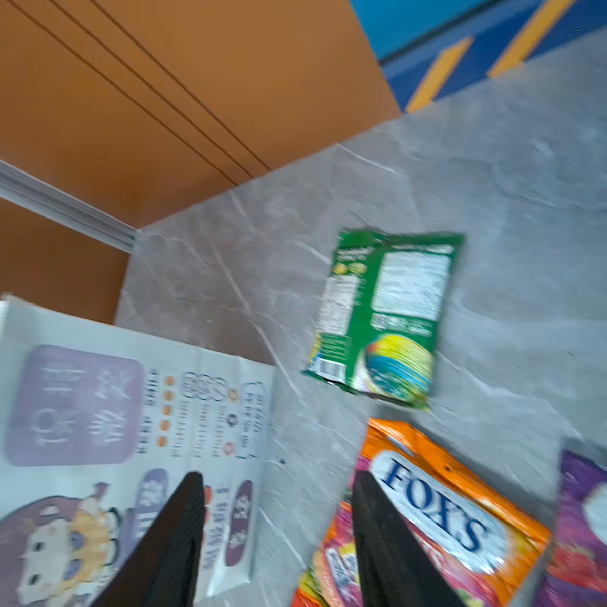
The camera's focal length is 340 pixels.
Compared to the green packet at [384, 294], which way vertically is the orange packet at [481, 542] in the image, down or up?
down
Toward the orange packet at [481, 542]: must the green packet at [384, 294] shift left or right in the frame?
right
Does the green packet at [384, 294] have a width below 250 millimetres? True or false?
true
